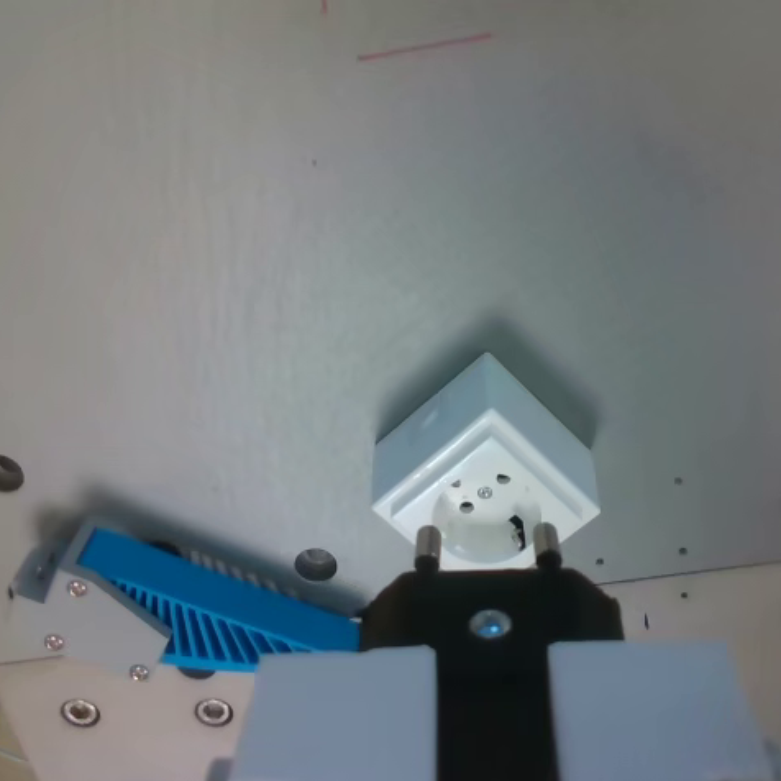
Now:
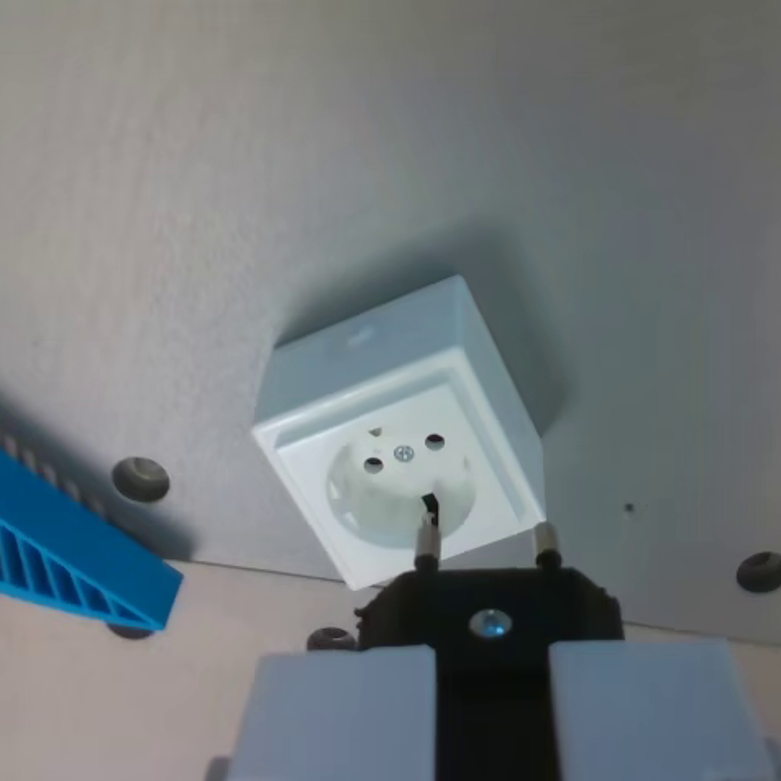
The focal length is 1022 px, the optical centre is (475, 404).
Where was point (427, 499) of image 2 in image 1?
[513, 520]
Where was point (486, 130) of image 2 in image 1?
[469, 250]
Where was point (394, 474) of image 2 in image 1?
[484, 509]
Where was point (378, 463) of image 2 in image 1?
[469, 505]
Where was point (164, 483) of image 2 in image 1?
[333, 562]
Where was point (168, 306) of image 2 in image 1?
[294, 437]
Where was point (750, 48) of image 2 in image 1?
[634, 134]
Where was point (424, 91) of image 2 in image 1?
[417, 239]
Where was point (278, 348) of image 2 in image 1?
[378, 443]
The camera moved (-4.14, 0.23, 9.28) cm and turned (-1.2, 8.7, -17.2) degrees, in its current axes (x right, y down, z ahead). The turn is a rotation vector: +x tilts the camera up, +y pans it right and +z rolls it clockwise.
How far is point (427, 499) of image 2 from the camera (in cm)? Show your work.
In image 1: (513, 520)
Lens distortion: small
Without the rotation = (513, 520) rotated by (1.2, -8.7, 17.2) degrees = (327, 482)
Parallax in x = 327 - 427 = -100 px
Pixels from centre = 327 - 475 = -148 px
Depth = (focal length * move right - pixels from centre * move ahead) / parallax = (1022 * (-4.14) - (-148) * 9.28) / (-100) = (-4231.08 - (-1373.44)) / (-100) = -2857.64 / (-100) = 28.6 cm
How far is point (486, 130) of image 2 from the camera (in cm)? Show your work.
In image 1: (469, 250)
Lens distortion: small
Without the rotation = (469, 250) rotated by (1.2, -8.7, 17.2) degrees = (365, 209)
Parallax in x = 365 - 486 = -121 px
Pixels from centre = 365 - 475 = -110 px
Depth = (focal length * move right - pixels from centre * move ahead) / parallax = (1022 * (-4.14) - (-110) * 9.28) / (-121) = (-4231.08 - (-1020.8)) / (-121) = -3210.28 / (-121) = 26.5 cm
